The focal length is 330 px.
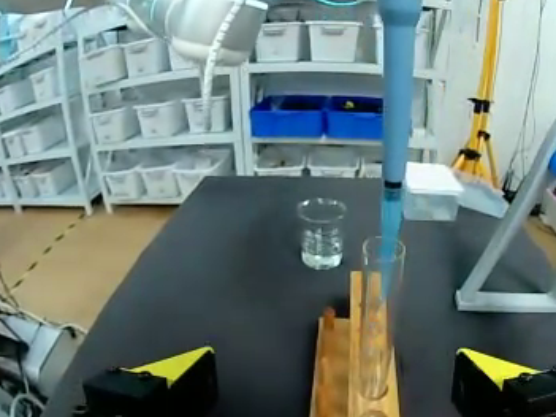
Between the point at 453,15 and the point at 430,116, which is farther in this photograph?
the point at 430,116

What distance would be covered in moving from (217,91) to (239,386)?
2.241 metres

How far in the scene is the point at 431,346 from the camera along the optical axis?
32.0 cm

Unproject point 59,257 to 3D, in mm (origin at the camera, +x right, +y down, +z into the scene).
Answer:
(-1509, 288, 1907)

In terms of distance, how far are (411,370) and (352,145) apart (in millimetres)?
1977

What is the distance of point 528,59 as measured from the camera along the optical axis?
1773mm

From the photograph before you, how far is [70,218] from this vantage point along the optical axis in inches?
95.02

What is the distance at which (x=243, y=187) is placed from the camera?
733 mm

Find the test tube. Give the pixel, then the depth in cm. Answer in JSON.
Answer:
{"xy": [376, 319], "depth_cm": 16.4}

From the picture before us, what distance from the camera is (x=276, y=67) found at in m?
1.752

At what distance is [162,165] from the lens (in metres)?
2.231

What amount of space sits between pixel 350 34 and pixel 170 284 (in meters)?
1.614

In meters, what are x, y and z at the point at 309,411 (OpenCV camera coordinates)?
(0.023, 0.189, 0.271)

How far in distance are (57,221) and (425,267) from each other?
287.5cm

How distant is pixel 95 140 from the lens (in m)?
2.146

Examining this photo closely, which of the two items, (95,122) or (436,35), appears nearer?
(436,35)

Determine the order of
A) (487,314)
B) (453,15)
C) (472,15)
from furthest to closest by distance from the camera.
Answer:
1. (472,15)
2. (453,15)
3. (487,314)

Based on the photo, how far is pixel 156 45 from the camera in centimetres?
180.6
